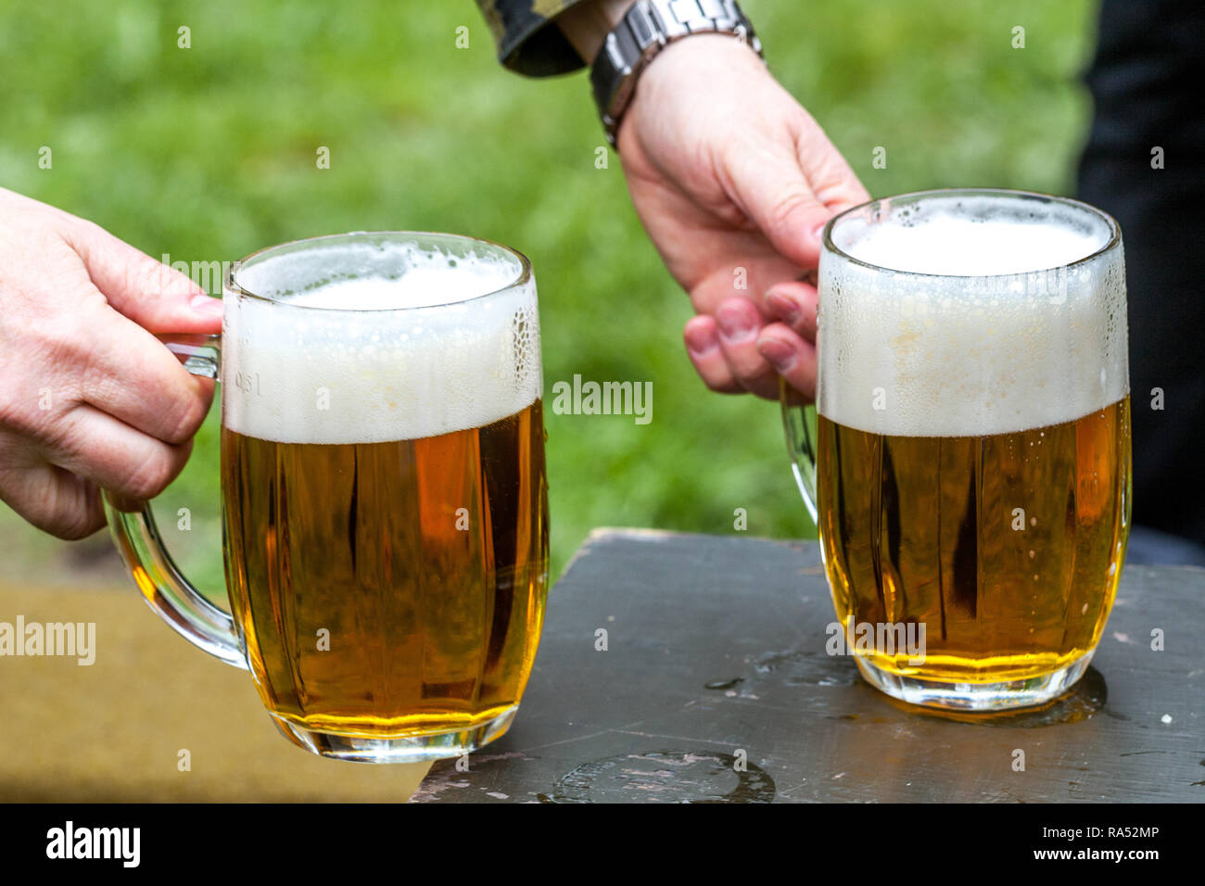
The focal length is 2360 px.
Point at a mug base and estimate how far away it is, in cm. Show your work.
Location: (397, 744)
Opposite edges: (288, 739), (505, 732)
Apparent size = √((505 - 288)² + (739 - 732)²) = 217 px
Real size ≈ 6.3 cm
Distance from the camera = focal length × real size / apparent size = 2360 × 6.3 / 217 = 68.5 cm
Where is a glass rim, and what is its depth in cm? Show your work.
Location: (376, 233)
Opposite edges: (227, 273), (530, 264)
Apparent size = √((530 - 227)² + (273 - 264)²) = 303 px
Real size ≈ 8.7 cm
Distance from the camera = focal length × real size / apparent size = 2360 × 8.7 / 303 = 67.8 cm
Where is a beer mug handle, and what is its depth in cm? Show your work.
Location: (155, 552)
Opposite edges: (171, 335), (183, 637)
Apparent size = √((183 - 171)² + (637 - 335)²) = 302 px
Real size ≈ 9.2 cm
Distance from the camera = focal length × real size / apparent size = 2360 × 9.2 / 302 = 71.9 cm
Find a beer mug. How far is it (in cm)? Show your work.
Location: (374, 493)
Opposite edges: (366, 761), (377, 233)
Apparent size = √((377 - 366)² + (761 - 233)²) = 528 px
Real size ≈ 14.8 cm
Distance from the camera = focal length × real size / apparent size = 2360 × 14.8 / 528 = 66.2 cm
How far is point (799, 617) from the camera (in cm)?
79.9
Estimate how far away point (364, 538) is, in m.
0.65
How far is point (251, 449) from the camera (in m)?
0.66
